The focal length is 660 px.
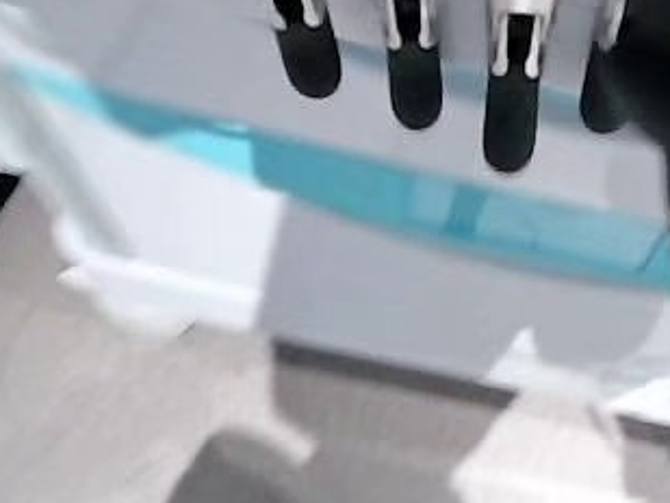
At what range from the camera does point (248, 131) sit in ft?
0.82

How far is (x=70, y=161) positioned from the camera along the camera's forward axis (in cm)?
30.7

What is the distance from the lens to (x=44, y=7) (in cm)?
23.6

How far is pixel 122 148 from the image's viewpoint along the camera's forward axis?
28.5 cm

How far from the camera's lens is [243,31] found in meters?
0.21

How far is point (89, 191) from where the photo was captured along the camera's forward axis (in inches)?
12.70
